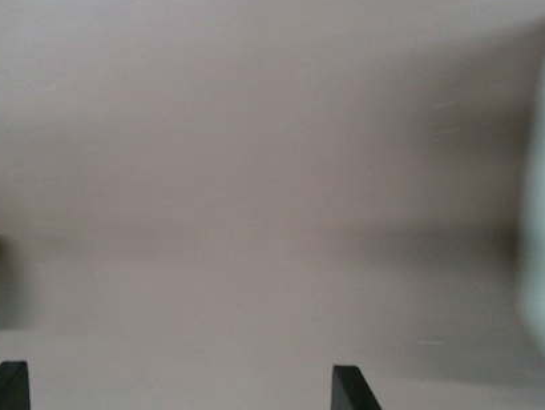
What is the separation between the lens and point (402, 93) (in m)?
0.378

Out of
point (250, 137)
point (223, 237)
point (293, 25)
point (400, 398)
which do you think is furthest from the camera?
point (400, 398)

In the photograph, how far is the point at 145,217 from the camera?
434mm

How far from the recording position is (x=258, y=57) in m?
0.380

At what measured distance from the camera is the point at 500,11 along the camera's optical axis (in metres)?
0.354

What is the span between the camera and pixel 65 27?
15.27 inches

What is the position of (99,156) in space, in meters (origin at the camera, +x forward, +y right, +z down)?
(0.421, -0.147, -0.041)

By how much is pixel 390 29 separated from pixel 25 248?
1.197 feet

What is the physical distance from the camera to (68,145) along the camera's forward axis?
42.1cm

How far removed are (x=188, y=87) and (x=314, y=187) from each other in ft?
0.412

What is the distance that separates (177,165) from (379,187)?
16.0cm

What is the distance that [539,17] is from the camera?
353 millimetres

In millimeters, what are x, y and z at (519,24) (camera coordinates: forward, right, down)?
(355, 163, -120)

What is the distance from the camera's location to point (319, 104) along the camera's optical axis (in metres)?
0.387

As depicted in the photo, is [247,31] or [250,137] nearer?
[247,31]

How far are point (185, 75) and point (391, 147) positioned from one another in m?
0.165

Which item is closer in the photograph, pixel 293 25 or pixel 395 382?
pixel 293 25

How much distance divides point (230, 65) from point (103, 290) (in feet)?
0.775

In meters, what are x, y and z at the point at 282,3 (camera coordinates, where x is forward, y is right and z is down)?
(0.366, 0.007, -0.144)

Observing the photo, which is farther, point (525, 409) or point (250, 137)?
point (525, 409)

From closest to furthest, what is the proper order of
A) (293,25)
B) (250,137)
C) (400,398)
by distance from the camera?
(293,25), (250,137), (400,398)

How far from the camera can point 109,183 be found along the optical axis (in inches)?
16.83
